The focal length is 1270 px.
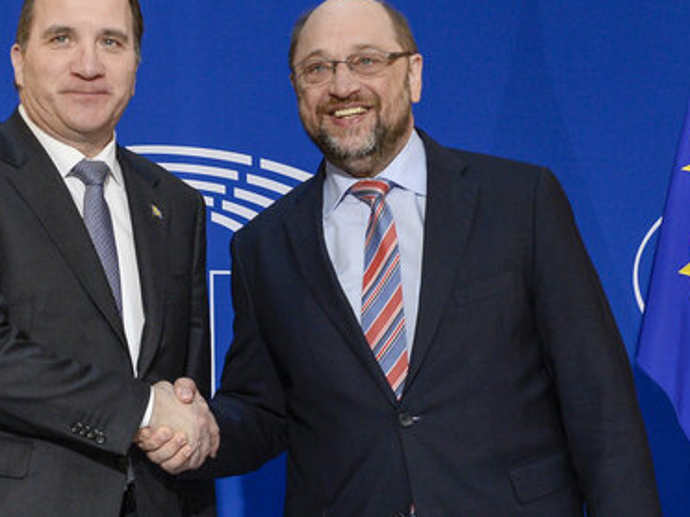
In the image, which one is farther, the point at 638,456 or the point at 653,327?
the point at 653,327

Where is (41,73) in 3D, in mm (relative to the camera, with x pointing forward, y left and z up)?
(2193, 528, 324)

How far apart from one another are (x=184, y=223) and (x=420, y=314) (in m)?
0.47

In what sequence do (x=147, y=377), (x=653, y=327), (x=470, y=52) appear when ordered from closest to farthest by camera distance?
1. (x=147, y=377)
2. (x=653, y=327)
3. (x=470, y=52)

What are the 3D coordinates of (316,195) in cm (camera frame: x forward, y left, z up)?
(244, 6, 12)

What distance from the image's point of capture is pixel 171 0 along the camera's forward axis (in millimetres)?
3337

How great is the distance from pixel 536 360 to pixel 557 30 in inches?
61.1

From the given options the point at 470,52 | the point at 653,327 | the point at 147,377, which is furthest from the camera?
the point at 470,52

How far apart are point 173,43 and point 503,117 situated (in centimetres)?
91

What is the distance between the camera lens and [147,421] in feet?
6.53

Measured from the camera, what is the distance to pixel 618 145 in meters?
3.58

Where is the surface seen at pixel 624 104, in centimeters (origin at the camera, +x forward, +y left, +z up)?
(360, -76, 42)

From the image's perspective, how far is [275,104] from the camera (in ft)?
11.0

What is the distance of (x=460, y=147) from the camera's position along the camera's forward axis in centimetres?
349

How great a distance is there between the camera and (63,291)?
6.71 feet

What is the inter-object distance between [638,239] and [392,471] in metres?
1.63

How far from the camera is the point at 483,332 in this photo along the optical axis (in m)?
2.20

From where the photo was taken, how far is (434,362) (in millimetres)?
2177

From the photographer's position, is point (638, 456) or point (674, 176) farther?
point (674, 176)

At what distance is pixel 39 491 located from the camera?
1.95 m

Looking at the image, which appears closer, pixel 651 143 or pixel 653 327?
pixel 653 327

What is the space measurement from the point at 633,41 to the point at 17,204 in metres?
2.10

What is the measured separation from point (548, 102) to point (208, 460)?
174 centimetres
